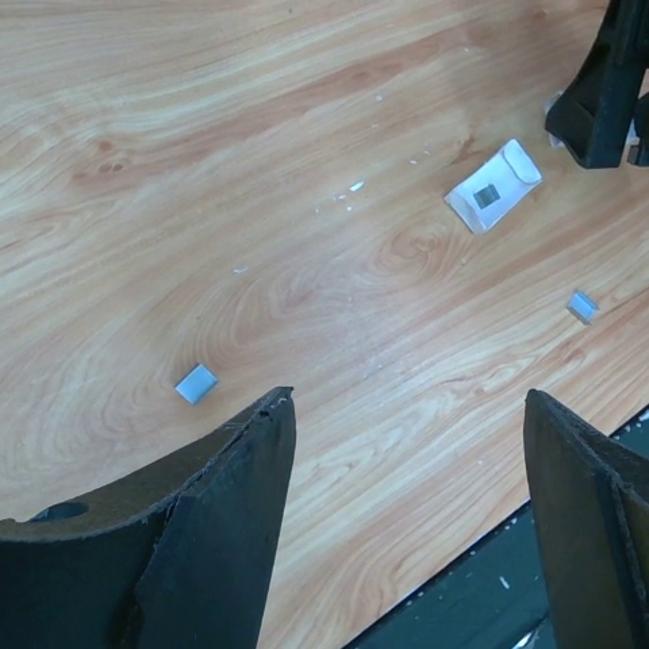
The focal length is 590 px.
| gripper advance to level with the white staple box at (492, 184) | 20.5 cm. |
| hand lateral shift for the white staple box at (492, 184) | 4.8 cm to the right. |
